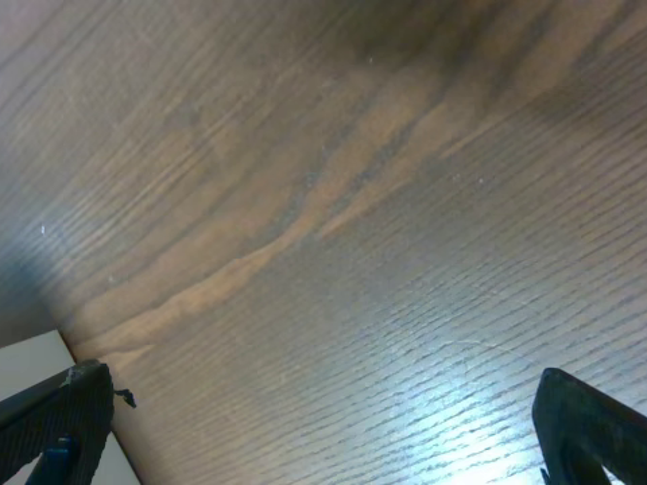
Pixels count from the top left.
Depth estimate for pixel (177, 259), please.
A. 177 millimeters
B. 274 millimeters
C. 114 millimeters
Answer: B
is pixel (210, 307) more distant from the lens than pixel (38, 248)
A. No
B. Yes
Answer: A
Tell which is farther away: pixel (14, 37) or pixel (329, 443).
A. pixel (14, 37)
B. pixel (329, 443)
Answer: A
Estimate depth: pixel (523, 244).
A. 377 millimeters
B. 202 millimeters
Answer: B
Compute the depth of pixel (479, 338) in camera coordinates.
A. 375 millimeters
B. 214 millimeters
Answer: B
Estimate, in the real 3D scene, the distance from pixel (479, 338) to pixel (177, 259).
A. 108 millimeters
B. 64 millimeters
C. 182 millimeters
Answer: C
